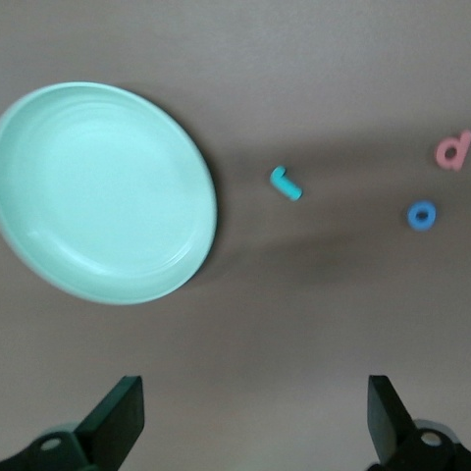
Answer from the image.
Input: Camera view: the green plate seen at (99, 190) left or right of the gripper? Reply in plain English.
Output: Confirmed: left.
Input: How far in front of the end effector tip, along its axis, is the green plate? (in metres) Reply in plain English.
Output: 0.187 m in the pointing direction.
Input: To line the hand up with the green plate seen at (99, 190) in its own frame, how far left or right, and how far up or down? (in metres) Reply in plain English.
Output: The gripper should go 0.154 m left and 0.091 m up.
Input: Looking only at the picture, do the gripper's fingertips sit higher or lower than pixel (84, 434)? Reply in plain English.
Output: In the picture, the gripper's fingertips appear higher than pixel (84, 434).
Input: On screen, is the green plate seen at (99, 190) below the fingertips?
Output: No.
